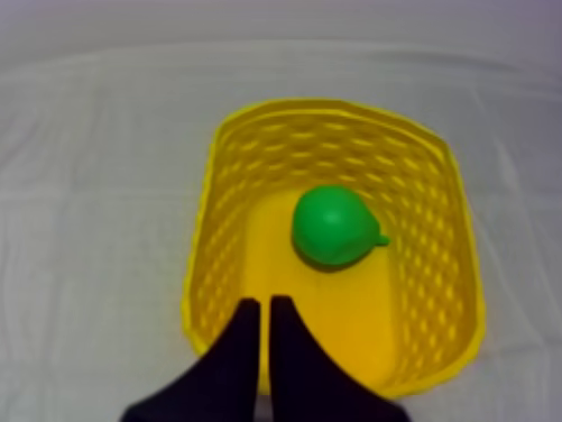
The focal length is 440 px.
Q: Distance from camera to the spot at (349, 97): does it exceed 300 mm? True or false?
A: True.
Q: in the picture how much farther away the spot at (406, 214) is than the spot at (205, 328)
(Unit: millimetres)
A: About 120 mm.
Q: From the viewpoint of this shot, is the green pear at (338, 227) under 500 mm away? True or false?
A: True.
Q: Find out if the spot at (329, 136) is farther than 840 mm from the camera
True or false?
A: False.
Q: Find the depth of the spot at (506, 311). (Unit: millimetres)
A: About 350 mm.
